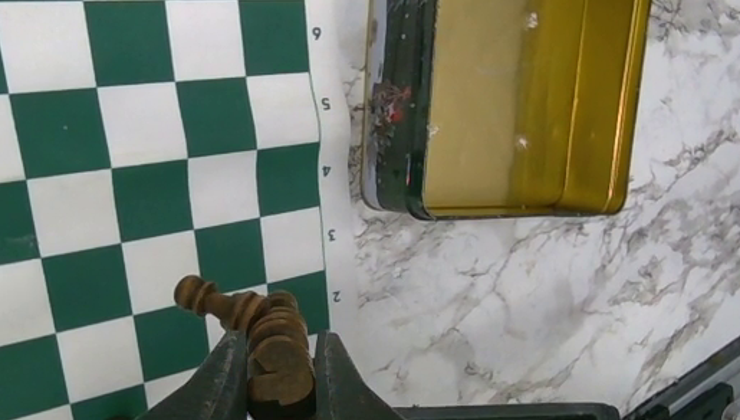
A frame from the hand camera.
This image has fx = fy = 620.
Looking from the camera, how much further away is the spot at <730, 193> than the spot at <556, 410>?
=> 413 millimetres
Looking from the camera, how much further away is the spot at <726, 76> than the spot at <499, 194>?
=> 136 millimetres
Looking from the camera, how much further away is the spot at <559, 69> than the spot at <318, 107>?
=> 99 millimetres
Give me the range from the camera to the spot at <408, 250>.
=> 392 millimetres
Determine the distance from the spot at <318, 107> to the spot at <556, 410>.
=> 214 millimetres
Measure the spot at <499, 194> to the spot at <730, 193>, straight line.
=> 292 millimetres
